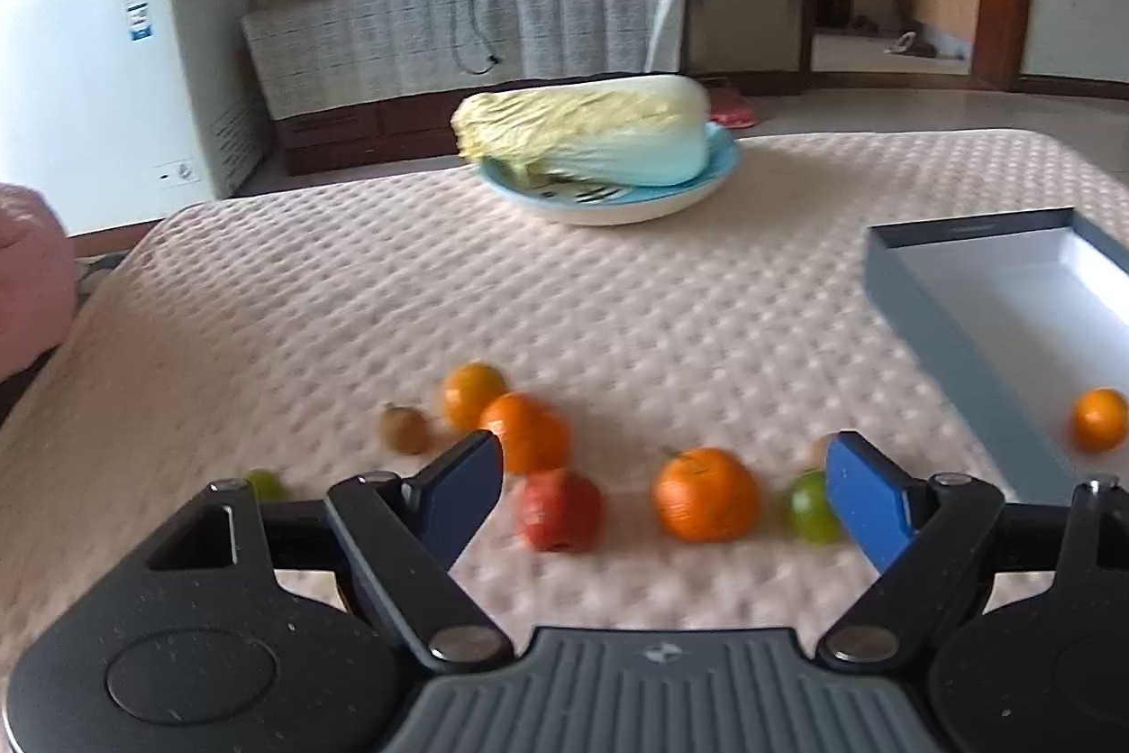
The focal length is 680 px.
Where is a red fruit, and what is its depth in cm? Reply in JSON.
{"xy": [562, 509], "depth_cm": 23.9}
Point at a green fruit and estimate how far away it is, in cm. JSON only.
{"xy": [809, 507], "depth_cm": 24.5}
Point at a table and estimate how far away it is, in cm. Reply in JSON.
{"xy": [668, 280], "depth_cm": 41.6}
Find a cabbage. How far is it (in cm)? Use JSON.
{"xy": [587, 130], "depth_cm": 47.8}
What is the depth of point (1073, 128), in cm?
219.8
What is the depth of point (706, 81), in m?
2.149
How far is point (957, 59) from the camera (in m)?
2.909
